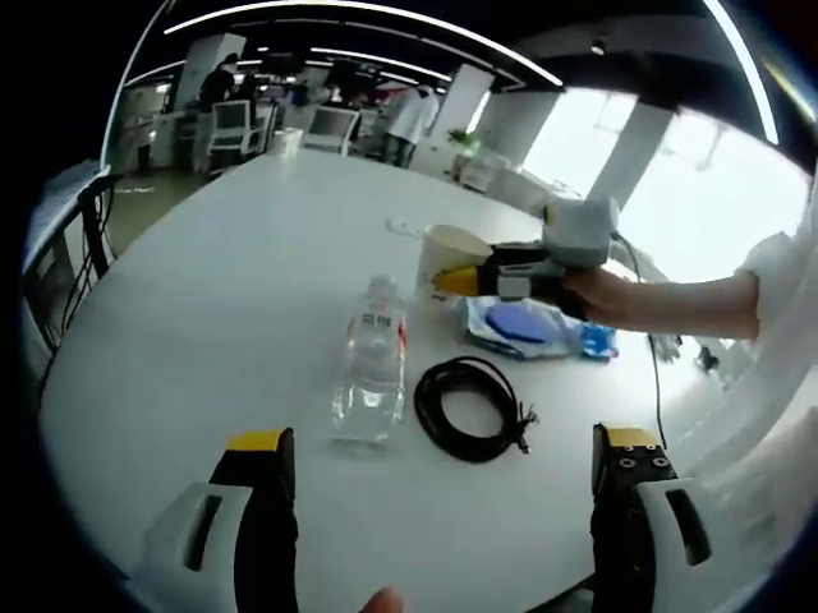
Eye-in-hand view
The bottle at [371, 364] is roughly 45 millimeters across.
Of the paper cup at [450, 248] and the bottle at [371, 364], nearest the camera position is the bottle.
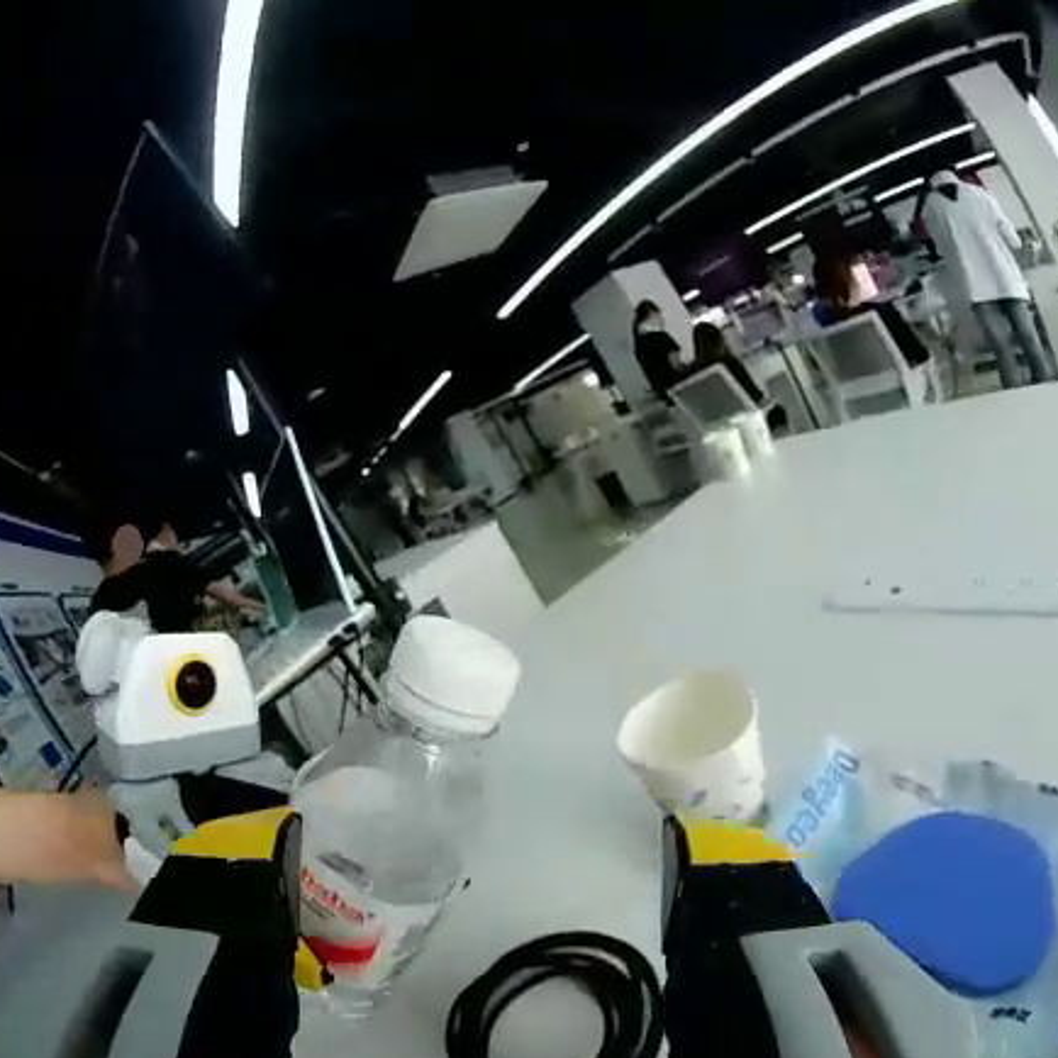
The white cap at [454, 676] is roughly 29 millimeters across.
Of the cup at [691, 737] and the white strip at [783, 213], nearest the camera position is the cup.
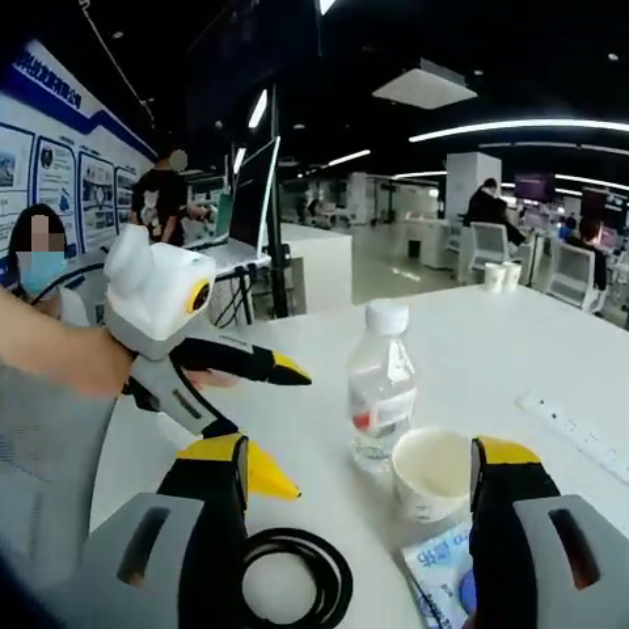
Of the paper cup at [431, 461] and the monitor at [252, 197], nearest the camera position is the paper cup.
